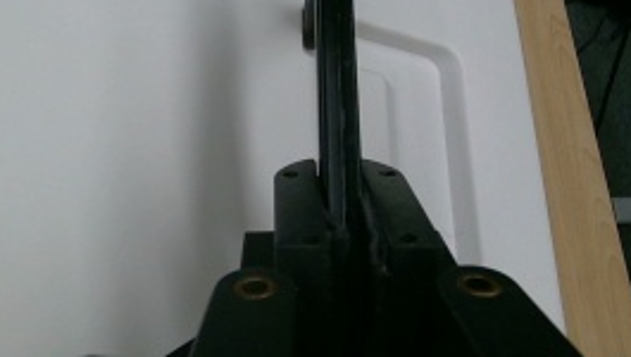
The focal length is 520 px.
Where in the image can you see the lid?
(120, 120)

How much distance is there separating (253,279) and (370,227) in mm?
25

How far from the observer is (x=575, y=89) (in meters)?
0.452

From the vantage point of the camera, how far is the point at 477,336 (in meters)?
0.062

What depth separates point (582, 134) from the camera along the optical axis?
0.444 m

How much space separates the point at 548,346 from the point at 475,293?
0.039 feet

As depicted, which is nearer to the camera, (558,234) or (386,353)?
(386,353)

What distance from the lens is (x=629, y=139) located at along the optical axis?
141.9 centimetres

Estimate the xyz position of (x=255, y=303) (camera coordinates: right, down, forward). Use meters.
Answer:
(-0.008, 0.016, 0.067)

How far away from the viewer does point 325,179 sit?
100 millimetres

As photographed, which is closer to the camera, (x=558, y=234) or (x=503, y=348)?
(x=503, y=348)

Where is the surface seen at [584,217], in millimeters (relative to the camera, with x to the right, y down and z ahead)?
(215, 31, 426)

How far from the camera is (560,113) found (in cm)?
44.0

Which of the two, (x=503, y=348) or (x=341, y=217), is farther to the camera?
(x=341, y=217)

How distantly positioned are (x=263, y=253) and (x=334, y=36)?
50 mm

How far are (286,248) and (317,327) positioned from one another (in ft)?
0.042

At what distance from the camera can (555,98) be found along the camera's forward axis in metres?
0.441

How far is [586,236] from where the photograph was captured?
422 millimetres
